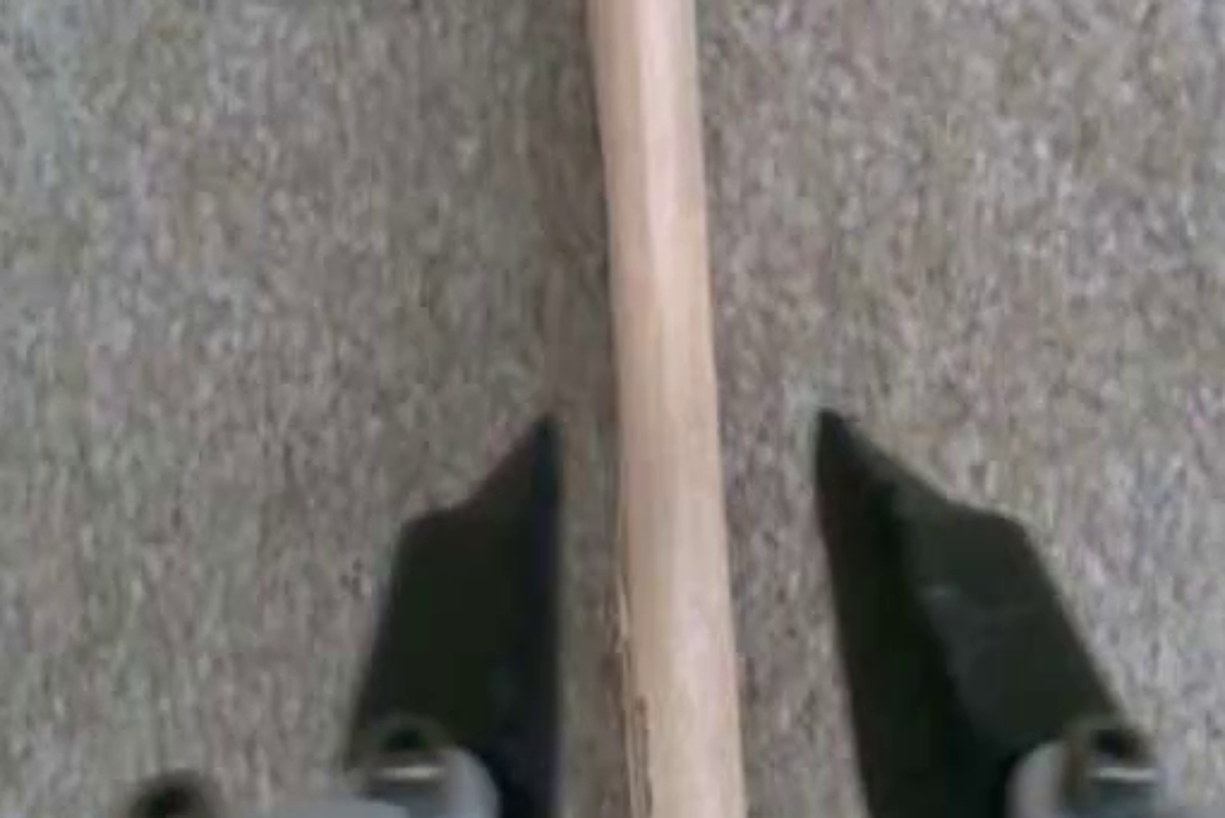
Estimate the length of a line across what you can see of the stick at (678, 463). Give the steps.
True size: about 1.3 cm
Edges: (617, 466), (720, 461)
Size in the image = sqrt((720 - 617)^2 + (466 - 461)^2) = 103 px
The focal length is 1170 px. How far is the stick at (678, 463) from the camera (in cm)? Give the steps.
Distance = focal length * true size / size in the image = 1170 * 1.3 / 103 = 14.8 cm
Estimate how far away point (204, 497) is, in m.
0.15
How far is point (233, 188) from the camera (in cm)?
15.2
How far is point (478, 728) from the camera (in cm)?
8.6
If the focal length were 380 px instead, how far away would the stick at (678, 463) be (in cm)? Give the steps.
Distance = focal length * true size / size in the image = 380 * 1.3 / 103 = 4.8 cm
